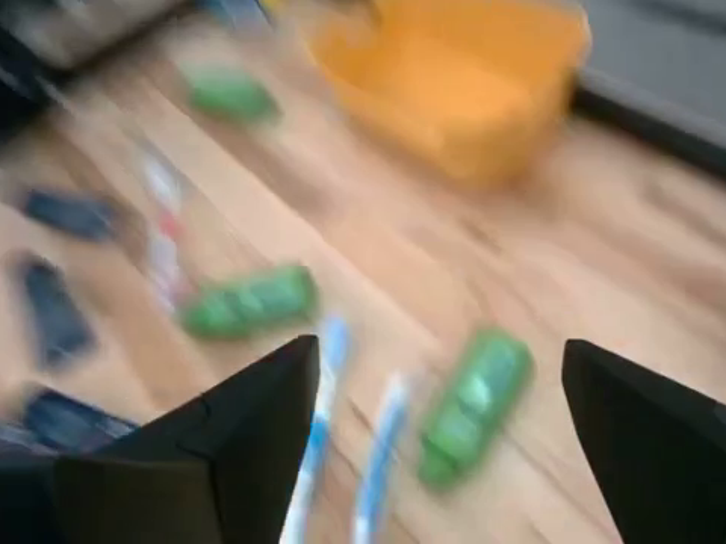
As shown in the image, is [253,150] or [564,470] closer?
[564,470]

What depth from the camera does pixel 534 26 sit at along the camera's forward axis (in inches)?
15.06

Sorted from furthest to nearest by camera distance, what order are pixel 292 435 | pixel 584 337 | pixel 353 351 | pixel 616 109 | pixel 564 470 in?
pixel 616 109 → pixel 353 351 → pixel 584 337 → pixel 564 470 → pixel 292 435

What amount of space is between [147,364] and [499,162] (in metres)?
0.305

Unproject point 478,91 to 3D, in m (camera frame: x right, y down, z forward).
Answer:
(0.106, -0.165, 0.444)

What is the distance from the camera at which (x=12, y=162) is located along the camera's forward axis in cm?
56.3

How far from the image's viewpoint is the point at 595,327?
0.312m

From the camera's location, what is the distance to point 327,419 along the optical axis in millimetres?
320

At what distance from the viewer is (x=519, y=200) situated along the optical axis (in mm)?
377

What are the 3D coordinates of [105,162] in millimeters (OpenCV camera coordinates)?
(-264, -113, 522)

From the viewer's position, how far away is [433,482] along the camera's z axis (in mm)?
280

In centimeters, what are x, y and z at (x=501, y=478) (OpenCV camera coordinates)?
(8.1, 12.0, 28.0)

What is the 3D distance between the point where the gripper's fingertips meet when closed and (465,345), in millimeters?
227

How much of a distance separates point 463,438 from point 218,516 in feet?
0.765

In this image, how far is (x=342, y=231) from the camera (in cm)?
40.2

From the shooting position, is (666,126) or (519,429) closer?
(519,429)

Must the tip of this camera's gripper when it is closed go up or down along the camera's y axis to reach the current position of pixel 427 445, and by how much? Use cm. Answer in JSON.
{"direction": "down", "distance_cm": 8.1}

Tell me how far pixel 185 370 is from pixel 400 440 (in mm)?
170

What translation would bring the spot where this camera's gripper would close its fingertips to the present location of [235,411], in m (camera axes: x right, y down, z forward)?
(-0.036, 0.001, -0.037)

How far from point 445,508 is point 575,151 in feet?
0.939

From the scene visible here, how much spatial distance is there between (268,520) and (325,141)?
41.5 cm

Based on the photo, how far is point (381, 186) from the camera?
417 mm

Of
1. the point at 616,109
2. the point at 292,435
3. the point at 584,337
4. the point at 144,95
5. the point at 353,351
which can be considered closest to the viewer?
the point at 292,435

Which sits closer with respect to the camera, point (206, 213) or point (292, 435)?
point (292, 435)

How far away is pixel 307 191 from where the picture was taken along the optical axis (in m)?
0.434

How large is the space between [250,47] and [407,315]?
397 millimetres

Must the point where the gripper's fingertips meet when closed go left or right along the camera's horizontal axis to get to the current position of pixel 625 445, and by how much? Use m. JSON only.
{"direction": "right", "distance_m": 0.026}
